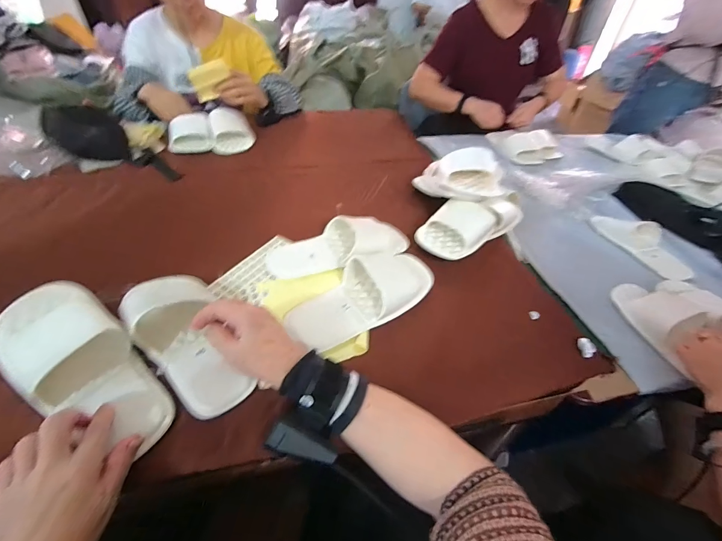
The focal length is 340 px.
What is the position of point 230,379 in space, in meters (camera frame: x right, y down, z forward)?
(-0.148, 0.123, 0.381)

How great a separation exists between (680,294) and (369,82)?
1.742 meters

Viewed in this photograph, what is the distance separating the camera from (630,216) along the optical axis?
898 millimetres

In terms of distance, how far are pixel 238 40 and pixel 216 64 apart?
1.210ft

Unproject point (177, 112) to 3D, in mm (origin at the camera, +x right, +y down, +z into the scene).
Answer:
(-473, -410, 873)

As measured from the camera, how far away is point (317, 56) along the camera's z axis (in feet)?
6.167

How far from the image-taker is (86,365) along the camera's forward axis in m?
0.361

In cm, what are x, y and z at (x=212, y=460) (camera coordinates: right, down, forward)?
(-14.8, 19.0, 33.7)

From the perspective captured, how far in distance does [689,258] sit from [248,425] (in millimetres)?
979

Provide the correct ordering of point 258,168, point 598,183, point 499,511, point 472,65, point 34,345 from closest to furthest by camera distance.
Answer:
1. point 499,511
2. point 34,345
3. point 258,168
4. point 598,183
5. point 472,65

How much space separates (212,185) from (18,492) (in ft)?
1.960

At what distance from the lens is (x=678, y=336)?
570 millimetres

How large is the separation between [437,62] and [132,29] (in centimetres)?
107.5

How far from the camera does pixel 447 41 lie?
1.336 metres

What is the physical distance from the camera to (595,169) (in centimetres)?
115.4

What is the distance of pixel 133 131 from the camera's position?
80.4 cm

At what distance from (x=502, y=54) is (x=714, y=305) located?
115.0 cm

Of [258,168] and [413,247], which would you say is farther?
[258,168]

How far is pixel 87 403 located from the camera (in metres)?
0.351

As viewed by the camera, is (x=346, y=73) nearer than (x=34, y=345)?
No

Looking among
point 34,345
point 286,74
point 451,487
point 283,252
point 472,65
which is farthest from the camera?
point 286,74

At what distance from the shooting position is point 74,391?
357mm

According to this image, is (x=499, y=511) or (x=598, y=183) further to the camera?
(x=598, y=183)
